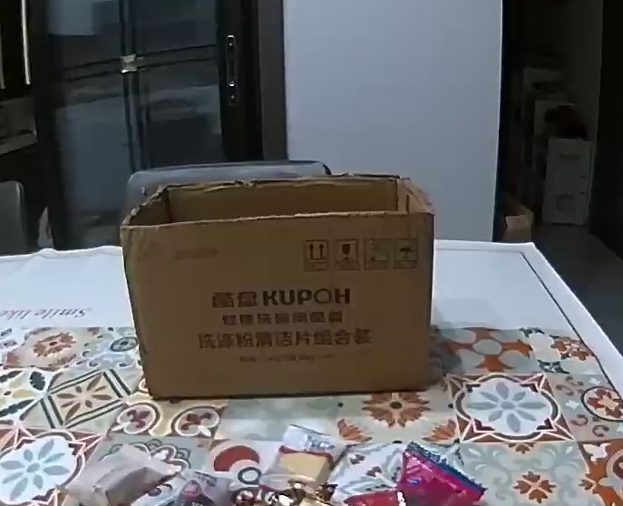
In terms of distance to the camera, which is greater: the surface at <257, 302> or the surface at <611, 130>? The surface at <611, 130>.
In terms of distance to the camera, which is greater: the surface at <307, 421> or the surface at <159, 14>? The surface at <159, 14>.
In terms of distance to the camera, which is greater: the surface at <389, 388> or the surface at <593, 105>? The surface at <593, 105>.
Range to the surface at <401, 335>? ~42.8 cm.
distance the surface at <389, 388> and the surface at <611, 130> ~335.2 cm.
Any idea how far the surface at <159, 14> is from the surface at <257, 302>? ~149.7 cm.
